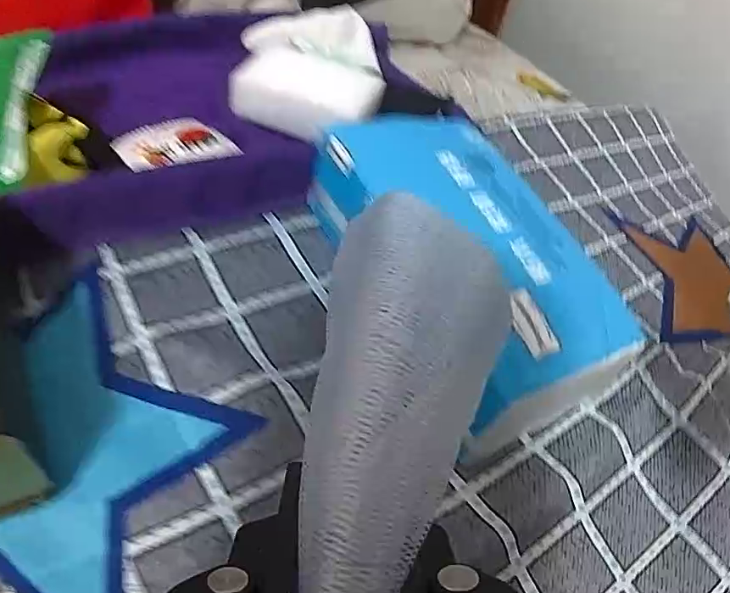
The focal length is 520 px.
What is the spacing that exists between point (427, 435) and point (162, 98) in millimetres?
321

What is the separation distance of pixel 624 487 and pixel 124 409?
223mm

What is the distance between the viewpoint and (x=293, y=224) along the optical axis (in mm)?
271

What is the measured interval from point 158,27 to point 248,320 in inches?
10.72

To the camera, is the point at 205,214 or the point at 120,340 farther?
the point at 205,214

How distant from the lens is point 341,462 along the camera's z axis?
0.250 feet

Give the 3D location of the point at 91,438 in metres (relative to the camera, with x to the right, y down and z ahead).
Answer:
(-0.104, 0.052, 0.174)

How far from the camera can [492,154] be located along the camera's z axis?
0.824ft

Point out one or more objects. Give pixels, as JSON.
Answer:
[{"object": "grey-white mesh drawstring pouch", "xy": [396, 401]}]

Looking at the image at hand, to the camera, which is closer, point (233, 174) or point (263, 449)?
point (263, 449)

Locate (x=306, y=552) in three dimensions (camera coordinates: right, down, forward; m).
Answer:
(-0.009, 0.039, 0.072)

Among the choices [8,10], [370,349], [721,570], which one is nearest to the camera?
[370,349]

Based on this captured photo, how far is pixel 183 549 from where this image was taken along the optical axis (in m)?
0.157

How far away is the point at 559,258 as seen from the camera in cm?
20.9

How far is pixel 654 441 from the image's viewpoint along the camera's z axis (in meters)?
0.230

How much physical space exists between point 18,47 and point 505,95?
401 mm

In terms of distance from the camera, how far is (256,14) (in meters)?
0.375

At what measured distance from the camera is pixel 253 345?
0.218 m
